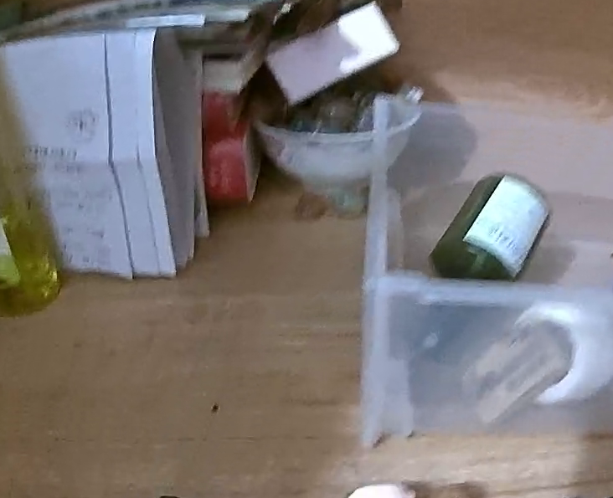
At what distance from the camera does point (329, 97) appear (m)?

0.301 m

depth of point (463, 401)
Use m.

0.164 m

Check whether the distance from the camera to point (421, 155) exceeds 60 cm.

no

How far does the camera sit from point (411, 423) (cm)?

17.4 cm

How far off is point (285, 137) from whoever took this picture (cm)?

29.5 cm

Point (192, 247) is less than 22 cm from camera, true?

no

